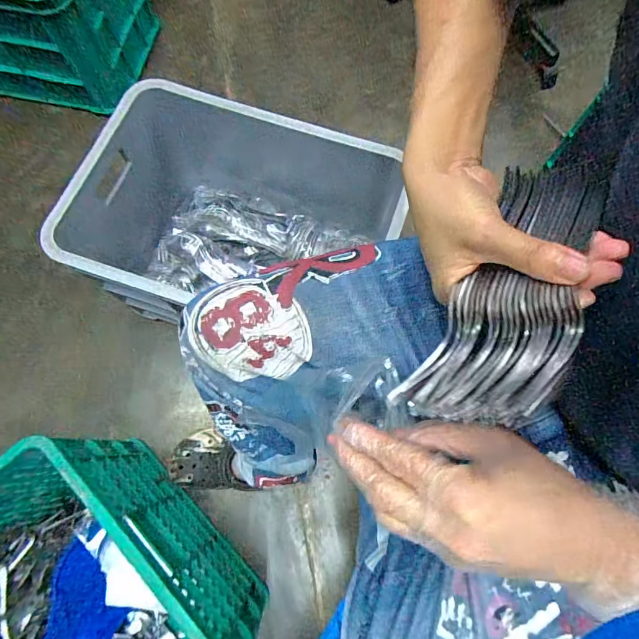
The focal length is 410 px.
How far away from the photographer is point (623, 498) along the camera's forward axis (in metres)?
0.228

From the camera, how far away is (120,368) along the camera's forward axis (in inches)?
36.97

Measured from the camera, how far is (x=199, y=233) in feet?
2.931

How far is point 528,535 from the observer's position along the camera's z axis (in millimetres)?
211

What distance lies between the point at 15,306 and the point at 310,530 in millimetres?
799

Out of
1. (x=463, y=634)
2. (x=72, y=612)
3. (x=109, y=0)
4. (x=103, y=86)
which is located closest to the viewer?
(x=463, y=634)

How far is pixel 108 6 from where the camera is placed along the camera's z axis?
895mm

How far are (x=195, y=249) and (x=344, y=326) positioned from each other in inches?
22.40

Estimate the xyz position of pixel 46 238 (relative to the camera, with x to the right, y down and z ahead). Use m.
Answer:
(-0.405, -0.120, 0.602)

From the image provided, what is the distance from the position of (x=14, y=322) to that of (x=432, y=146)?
3.260ft

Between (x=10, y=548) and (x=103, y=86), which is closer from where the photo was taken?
(x=10, y=548)

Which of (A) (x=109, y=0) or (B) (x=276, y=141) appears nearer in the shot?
(B) (x=276, y=141)

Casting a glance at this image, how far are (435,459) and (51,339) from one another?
979mm

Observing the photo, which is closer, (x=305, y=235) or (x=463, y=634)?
(x=463, y=634)

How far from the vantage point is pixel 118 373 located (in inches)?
36.93

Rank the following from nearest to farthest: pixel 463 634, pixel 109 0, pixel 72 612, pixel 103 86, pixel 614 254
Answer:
pixel 614 254 < pixel 463 634 < pixel 72 612 < pixel 109 0 < pixel 103 86

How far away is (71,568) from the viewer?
2.266ft

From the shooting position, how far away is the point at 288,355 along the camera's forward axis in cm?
39.2

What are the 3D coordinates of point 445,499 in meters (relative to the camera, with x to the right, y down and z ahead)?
(0.066, 0.094, 0.213)

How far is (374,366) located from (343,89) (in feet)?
3.319

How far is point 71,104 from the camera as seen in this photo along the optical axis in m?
1.064

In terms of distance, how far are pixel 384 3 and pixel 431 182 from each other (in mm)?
927

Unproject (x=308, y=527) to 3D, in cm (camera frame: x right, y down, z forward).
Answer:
(-2.2, 40.0, 78.6)
